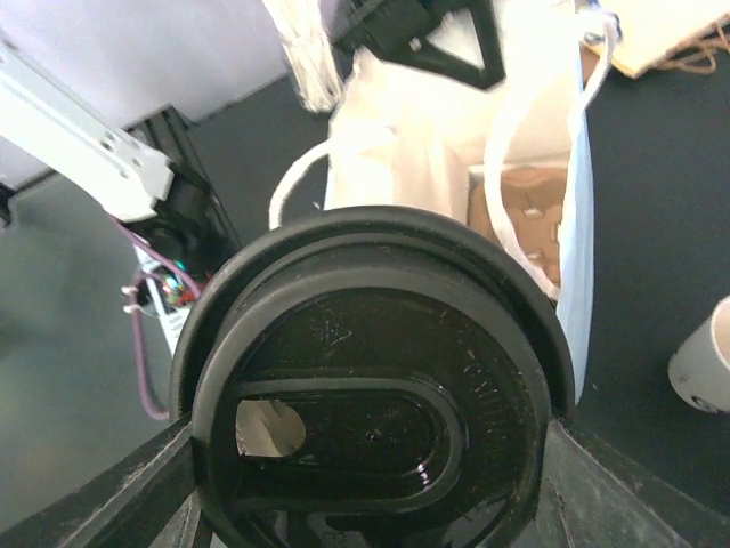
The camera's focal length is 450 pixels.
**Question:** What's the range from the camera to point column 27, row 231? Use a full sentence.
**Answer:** The depth of point column 27, row 231 is 65.7 cm.

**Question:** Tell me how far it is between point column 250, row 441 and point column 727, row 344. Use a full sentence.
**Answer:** Going straight from point column 250, row 441 to point column 727, row 344 covers 43.3 cm.

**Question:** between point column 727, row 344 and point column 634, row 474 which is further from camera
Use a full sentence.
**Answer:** As for point column 727, row 344 and point column 634, row 474, the farther away is point column 727, row 344.

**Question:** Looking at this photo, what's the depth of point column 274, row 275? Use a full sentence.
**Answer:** From the viewpoint of this photo, point column 274, row 275 is 9.1 cm away.

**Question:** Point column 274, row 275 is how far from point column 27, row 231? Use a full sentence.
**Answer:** The real-world distance between point column 27, row 231 and point column 274, row 275 is approximately 74.3 cm.

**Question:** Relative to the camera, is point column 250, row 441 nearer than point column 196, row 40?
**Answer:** Yes

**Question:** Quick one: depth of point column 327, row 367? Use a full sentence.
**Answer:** Point column 327, row 367 has a depth from the camera of 9.0 cm.

